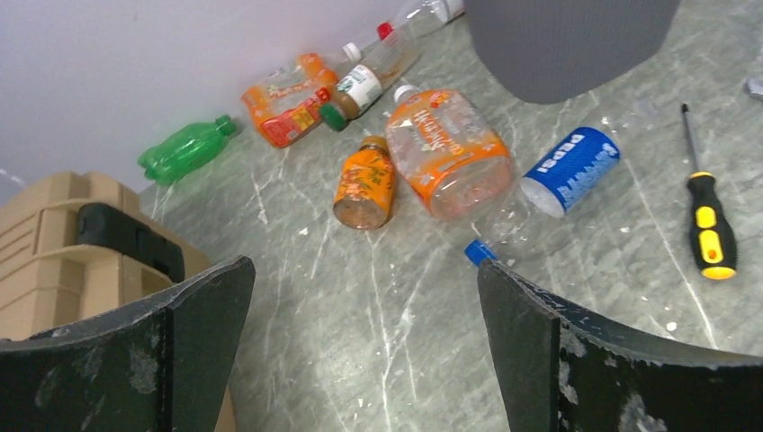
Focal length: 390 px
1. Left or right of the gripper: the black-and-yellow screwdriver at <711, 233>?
right
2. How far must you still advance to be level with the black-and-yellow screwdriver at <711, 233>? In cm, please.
11.6 centimetres
